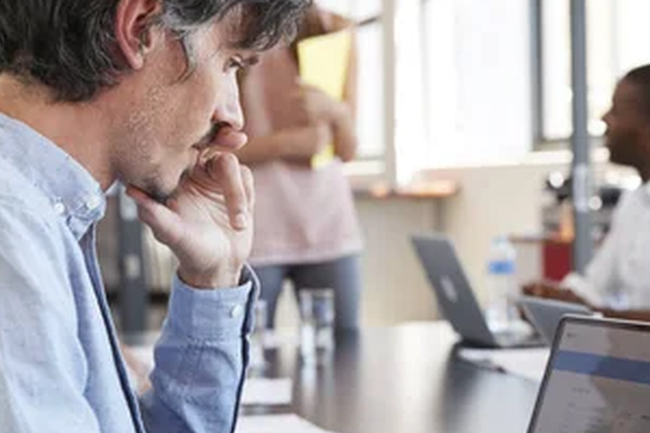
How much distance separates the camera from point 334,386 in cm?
280

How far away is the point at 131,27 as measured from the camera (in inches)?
45.4

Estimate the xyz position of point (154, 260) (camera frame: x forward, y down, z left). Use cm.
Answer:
(698, 20, 76)

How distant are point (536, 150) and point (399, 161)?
1.87m

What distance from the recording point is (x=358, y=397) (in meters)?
2.64

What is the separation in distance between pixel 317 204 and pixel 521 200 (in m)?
5.09

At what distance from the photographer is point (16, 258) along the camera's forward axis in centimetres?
97

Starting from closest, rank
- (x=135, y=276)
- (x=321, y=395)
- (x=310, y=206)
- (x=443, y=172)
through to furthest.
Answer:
(x=321, y=395), (x=310, y=206), (x=135, y=276), (x=443, y=172)

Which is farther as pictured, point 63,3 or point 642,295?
point 642,295

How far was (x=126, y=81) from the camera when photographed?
118cm

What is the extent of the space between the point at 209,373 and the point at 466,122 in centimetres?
885

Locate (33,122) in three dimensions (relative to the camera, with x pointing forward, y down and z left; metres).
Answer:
(1.19, -0.07, 0.22)

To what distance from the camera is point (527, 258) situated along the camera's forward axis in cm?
771

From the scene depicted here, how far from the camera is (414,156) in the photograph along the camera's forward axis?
35.1ft

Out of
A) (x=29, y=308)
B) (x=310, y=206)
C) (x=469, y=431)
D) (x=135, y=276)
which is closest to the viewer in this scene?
(x=29, y=308)

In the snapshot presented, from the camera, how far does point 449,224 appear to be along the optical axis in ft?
31.8

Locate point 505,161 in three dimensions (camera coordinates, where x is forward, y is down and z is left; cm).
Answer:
(919, -33, -108)

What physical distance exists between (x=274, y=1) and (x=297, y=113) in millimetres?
2454

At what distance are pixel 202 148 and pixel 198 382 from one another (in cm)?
27

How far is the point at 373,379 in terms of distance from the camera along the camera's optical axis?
2.87m

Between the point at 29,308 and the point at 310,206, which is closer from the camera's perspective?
the point at 29,308

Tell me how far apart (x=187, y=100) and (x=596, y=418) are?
1.66 ft

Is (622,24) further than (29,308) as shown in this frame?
Yes
